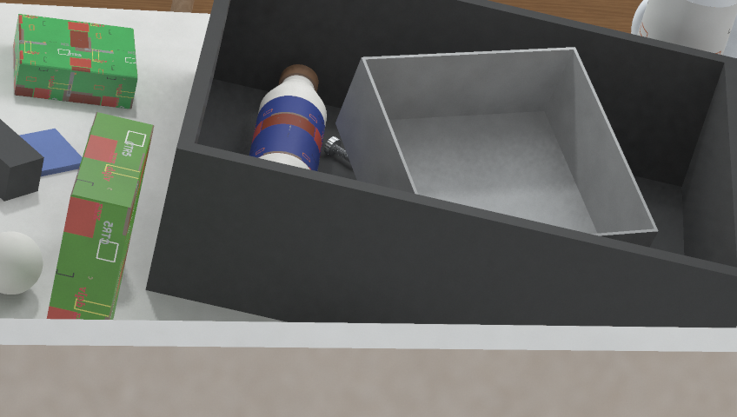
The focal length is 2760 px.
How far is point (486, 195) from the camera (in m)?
2.045
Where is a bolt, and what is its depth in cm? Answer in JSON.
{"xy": [335, 148], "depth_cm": 209.5}
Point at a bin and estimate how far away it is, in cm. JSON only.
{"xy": [494, 138], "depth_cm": 208.6}
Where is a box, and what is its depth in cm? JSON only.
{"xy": [100, 220], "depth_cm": 168.8}
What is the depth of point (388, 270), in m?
1.890
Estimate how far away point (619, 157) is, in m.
2.013
